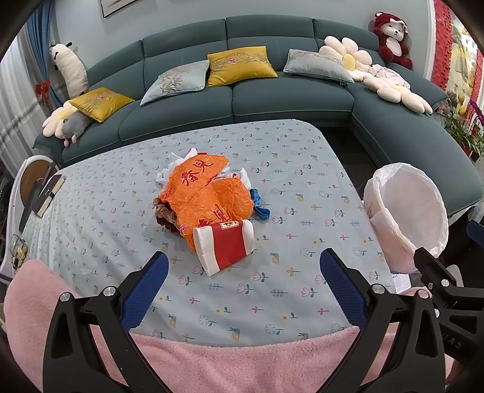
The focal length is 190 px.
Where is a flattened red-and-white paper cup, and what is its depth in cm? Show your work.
Location: (224, 246)
Edges: (196, 253), (254, 241)
Apparent span = √((254 − 196)² + (253 − 241)²) = 59 px
True span ≈ 8.7 cm
Distance = focal length × true span ÷ apparent span = 190 × 8.7 ÷ 59 = 28.0 cm
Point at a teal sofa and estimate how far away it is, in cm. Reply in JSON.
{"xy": [242, 100], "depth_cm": 86.5}
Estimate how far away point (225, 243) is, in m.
0.26
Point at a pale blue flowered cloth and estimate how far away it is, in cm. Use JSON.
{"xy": [302, 181], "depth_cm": 38.0}
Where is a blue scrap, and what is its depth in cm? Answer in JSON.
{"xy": [262, 212], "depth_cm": 33.4}
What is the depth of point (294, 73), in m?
0.91
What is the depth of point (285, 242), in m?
0.30
